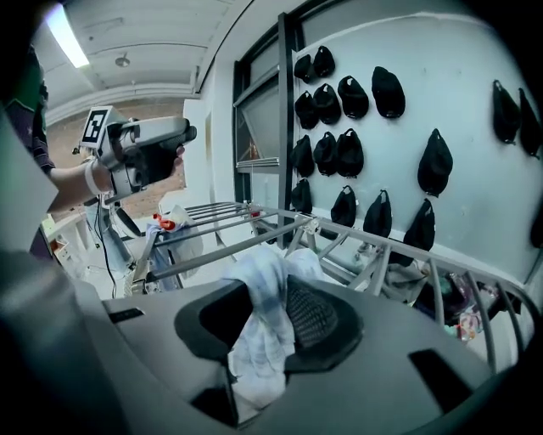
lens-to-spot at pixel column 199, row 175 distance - 138.3 cm
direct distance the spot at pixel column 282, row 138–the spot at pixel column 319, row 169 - 34.5 cm
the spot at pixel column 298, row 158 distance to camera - 77.6 cm
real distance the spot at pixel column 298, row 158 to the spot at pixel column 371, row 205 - 50.5 cm
